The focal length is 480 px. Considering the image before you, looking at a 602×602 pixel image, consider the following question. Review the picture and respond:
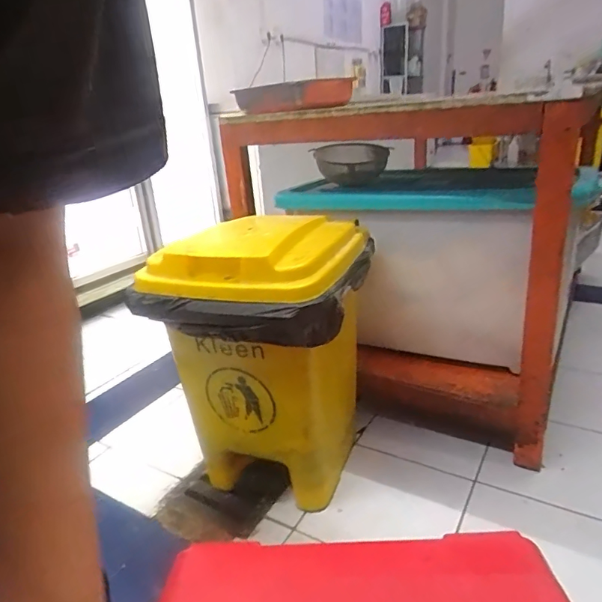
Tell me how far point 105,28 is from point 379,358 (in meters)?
1.175

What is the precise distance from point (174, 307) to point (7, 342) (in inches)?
24.57

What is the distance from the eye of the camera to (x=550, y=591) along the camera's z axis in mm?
545

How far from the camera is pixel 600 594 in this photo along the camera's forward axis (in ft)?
2.982

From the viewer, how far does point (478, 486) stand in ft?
3.641

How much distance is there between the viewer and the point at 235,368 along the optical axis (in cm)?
93.1

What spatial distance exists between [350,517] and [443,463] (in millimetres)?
287

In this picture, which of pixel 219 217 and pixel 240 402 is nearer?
pixel 240 402

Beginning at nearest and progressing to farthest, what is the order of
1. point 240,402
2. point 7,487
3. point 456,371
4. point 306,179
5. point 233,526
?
point 7,487, point 240,402, point 233,526, point 456,371, point 306,179

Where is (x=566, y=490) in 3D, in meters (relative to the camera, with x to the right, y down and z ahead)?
(0.631, 0.450, 1.131)

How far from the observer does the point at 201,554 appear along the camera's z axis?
636mm

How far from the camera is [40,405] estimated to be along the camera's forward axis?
232 millimetres

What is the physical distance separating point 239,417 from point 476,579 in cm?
54.1

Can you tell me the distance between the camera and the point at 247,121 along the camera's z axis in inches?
48.10

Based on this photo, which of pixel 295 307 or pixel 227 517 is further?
pixel 227 517

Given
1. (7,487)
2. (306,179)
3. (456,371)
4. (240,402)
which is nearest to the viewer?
(7,487)

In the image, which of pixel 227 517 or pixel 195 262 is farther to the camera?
pixel 227 517

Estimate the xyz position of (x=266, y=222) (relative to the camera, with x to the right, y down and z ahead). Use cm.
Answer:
(-9.2, -21.0, 127.7)

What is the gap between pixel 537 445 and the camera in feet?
3.658

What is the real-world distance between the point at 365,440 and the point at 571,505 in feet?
1.630

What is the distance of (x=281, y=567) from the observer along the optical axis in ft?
2.074

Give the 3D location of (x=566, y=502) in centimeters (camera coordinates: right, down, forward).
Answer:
(61.3, 46.6, 109.9)

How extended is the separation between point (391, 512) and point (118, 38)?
3.460ft
